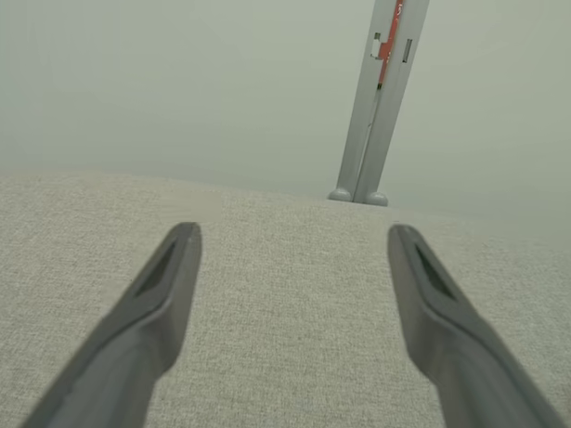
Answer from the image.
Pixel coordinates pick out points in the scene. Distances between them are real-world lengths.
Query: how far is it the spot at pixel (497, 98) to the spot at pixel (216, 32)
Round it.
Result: About 46 centimetres
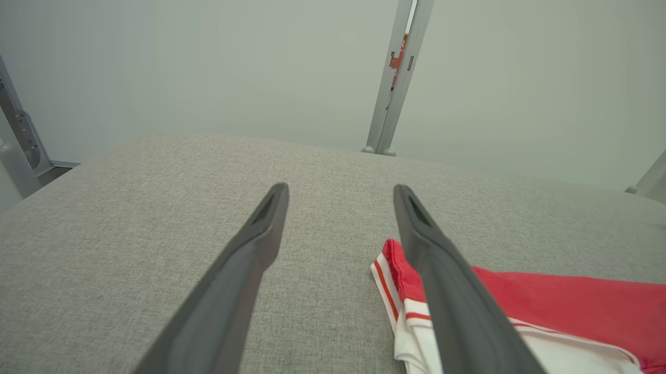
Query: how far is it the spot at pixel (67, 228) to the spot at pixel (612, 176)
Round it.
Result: About 136 centimetres
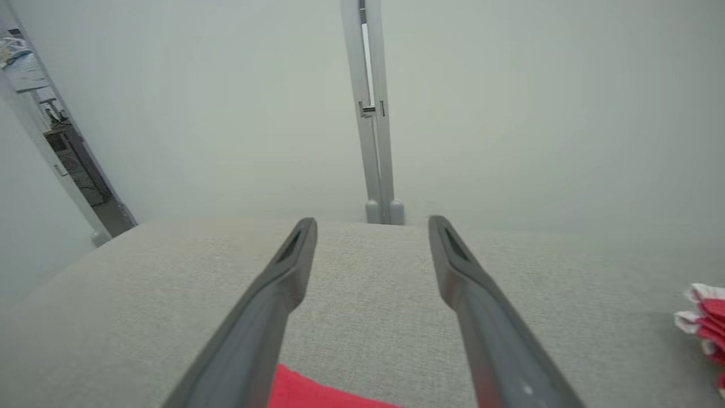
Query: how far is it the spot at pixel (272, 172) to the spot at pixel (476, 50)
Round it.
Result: About 59 centimetres
